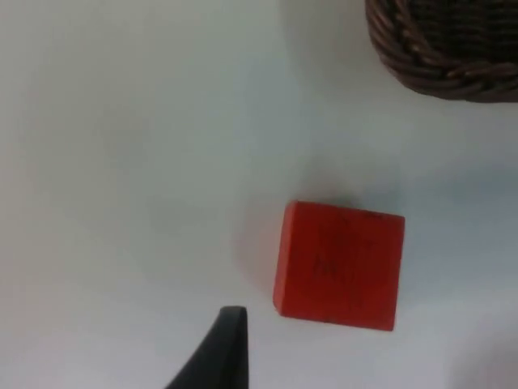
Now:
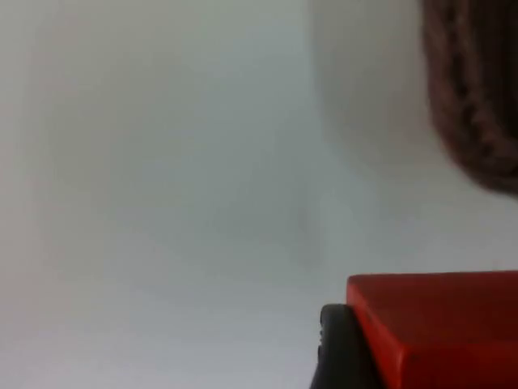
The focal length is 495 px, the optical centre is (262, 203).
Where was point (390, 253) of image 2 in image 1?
[353, 171]
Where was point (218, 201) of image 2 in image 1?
[202, 131]
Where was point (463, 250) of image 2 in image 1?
[417, 165]
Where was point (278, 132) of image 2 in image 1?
[253, 68]
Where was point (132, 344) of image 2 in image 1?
[134, 255]
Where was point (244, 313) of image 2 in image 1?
[229, 226]
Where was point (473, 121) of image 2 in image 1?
[405, 36]
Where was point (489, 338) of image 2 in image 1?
on the gripper
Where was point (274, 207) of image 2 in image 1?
[251, 135]
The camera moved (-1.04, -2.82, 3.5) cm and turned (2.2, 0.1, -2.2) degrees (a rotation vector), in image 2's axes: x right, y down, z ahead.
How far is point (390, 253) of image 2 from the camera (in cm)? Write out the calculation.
Same point in image 1: (353, 171)
Lens distortion: small
Without the rotation = (353, 171) rotated by (-2.2, -0.1, 2.2) degrees = (353, 194)
Disparity in y = 194 − 253 = -59 px
Pixels from centre = 194 − 203 = -9 px
Depth = (focal length × move down − pixels from centre × move ahead) / disparity = (495 × (-2.82) − (-9) × 3.5) / (-59) = (-1395.9 − (-31.5)) / (-59) = -1364.4 / (-59) = 23.1 cm
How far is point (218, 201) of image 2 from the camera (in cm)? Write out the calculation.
Same point in image 1: (202, 131)
Lens distortion: small
Without the rotation = (202, 131) rotated by (-2.2, -0.1, 2.2) degrees = (204, 148)
Disparity in y = 148 − 201 = -53 px
Pixels from centre = 148 − 203 = -55 px
Depth = (focal length × move down − pixels from centre × move ahead) / disparity = (495 × (-2.82) − (-55) × 3.5) / (-53) = (-1395.9 − (-192.5)) / (-53) = -1203.4 / (-53) = 22.7 cm
